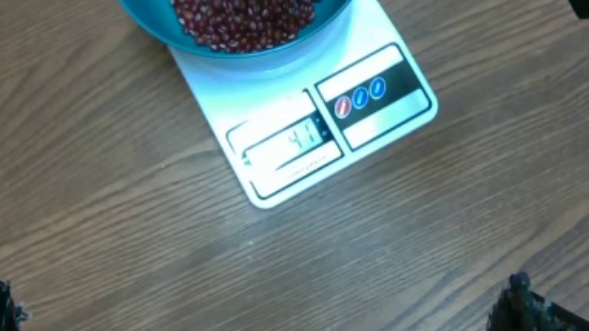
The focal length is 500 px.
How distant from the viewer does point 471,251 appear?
1.201ft

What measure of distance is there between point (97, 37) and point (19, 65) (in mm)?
69

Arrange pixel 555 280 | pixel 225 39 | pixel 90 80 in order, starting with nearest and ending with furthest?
1. pixel 225 39
2. pixel 555 280
3. pixel 90 80

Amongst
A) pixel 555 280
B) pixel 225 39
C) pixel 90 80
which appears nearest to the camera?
pixel 225 39

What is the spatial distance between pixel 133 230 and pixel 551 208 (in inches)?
11.93

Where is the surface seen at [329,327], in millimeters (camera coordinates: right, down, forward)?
(23, 113, 360)

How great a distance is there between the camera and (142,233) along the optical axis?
14.57 inches

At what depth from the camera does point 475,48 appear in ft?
1.269

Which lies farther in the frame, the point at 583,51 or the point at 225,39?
the point at 583,51

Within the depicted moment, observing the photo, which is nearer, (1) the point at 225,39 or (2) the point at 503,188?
(1) the point at 225,39

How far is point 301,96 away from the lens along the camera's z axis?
360 mm

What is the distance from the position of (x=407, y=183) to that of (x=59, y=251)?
26.4cm

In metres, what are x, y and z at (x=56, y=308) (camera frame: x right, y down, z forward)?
(-0.175, 0.105, 0.363)

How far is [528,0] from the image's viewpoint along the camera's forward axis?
39.2 centimetres

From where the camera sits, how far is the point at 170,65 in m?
0.388

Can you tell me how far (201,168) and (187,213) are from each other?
35 mm

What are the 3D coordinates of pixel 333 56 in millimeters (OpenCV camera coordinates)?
(28, -80, 363)

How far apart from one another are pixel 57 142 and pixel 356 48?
0.791ft

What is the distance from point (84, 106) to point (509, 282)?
13.43 inches

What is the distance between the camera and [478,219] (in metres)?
0.369

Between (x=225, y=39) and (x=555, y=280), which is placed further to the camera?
(x=555, y=280)

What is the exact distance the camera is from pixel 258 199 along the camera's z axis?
0.357m

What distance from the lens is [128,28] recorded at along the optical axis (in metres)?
0.393
